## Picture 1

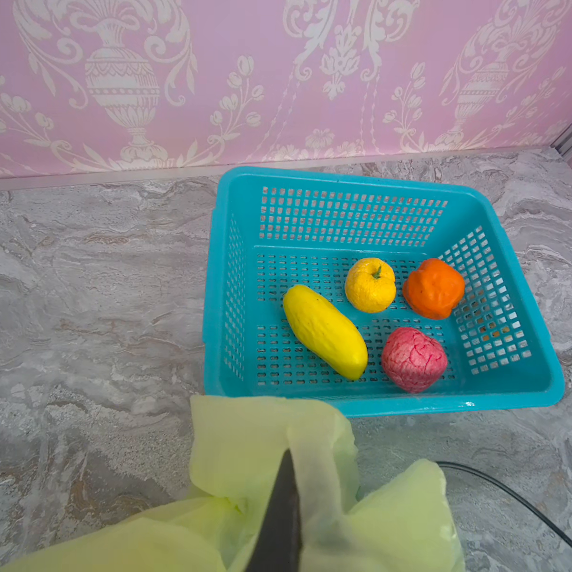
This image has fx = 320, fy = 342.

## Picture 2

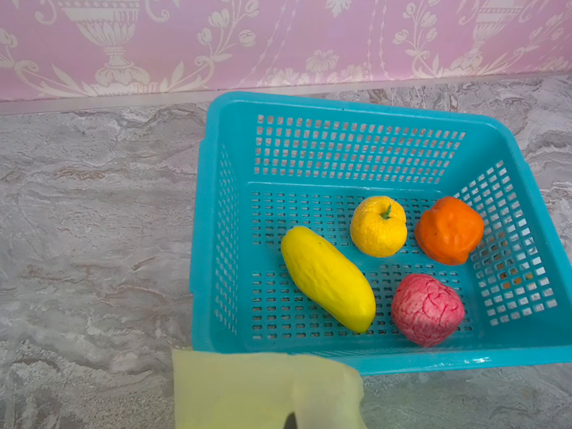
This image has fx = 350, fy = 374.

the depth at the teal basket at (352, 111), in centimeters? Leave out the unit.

38.7

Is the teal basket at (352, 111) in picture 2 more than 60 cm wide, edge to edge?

no

